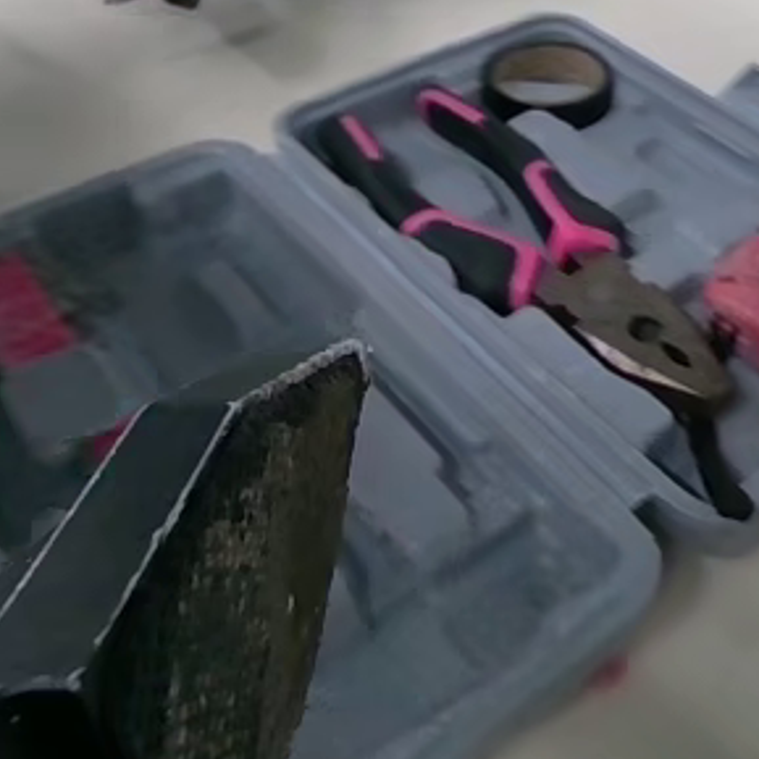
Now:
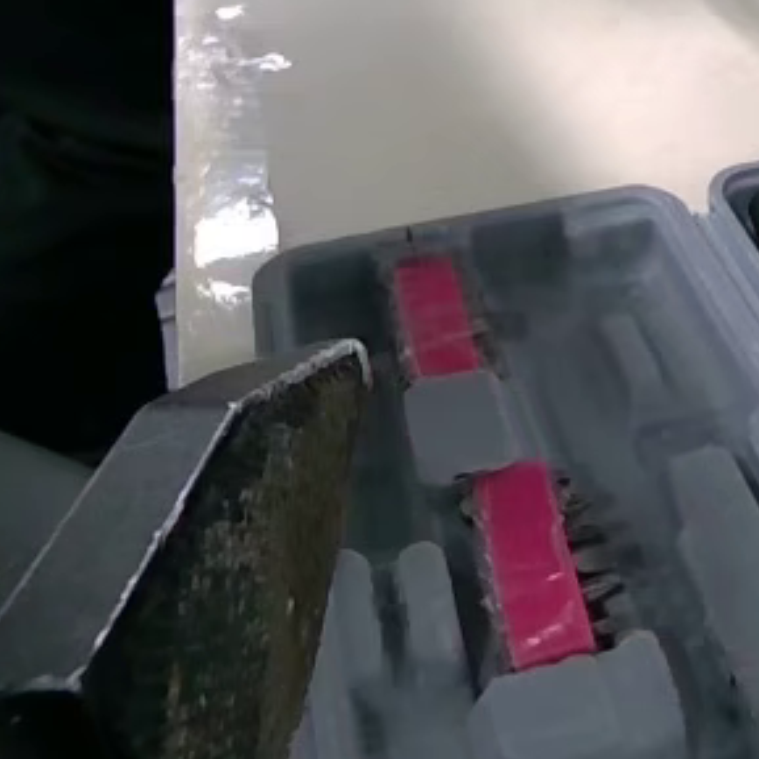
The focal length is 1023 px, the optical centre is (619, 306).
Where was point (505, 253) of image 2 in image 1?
[79, 233]
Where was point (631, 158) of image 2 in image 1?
[185, 118]
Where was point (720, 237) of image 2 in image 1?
[294, 170]
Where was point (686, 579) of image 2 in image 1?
hidden
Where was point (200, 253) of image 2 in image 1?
out of view
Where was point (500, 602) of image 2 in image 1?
hidden
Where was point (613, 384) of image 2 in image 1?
[220, 326]
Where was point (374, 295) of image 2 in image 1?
out of view
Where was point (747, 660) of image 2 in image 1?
[394, 516]
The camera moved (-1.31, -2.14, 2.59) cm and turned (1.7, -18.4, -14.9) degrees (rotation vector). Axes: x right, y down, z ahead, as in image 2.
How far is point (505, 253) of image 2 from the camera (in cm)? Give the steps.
Match in image 1: (79, 233)
Lens distortion: small
With the camera's turn undone = (79, 233) rotated by (-1.7, 18.4, 14.9) degrees = (475, 187)
Parallax in y = 187 − 253 = -66 px
Pixels from centre = 187 − 306 = -119 px
Depth = (focal length × move down − pixels from centre × move ahead) ÷ parallax = (1023 × (-2.14) − (-119) × 2.59) ÷ (-66) = (-2189.22 − (-308.21)) ÷ (-66) = -1881.01 ÷ (-66) = 28.5 cm
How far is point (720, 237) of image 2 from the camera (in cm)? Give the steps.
Match in image 1: (294, 170)
Lens distortion: small
With the camera's turn undone = (294, 170) rotated by (-1.7, 18.4, 14.9) degrees = (669, 172)
Parallax in y = 172 − 237 = -65 px
Pixels from centre = 172 − 306 = -134 px
Depth = (focal length × move down − pixels from centre × move ahead) ÷ parallax = (1023 × (-2.14) − (-134) × 2.59) ÷ (-65) = (-2189.22 − (-347.06)) ÷ (-65) = -1842.16 ÷ (-65) = 28.3 cm
